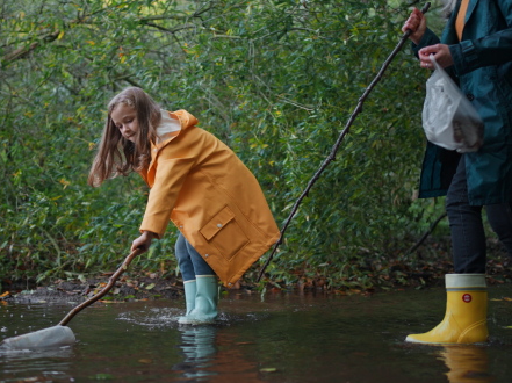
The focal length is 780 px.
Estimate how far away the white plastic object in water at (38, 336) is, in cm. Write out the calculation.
Endpoints: (2, 344), (74, 334)
Real size ≈ 33.3 cm
Apparent size = √((74 - 2)² + (344 - 334)²) = 73 px
Distance = focal length · real size / apparent size = 780 · 33.3 / 73 = 355.8 cm
